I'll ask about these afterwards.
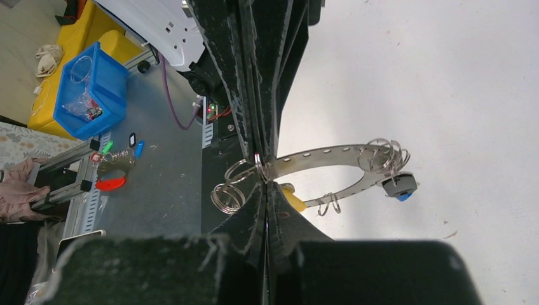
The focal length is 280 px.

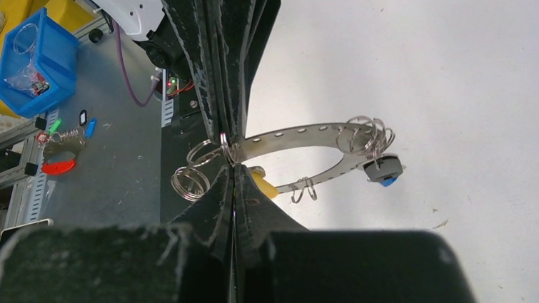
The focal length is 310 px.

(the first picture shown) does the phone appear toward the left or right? Left.
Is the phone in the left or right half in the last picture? Left.
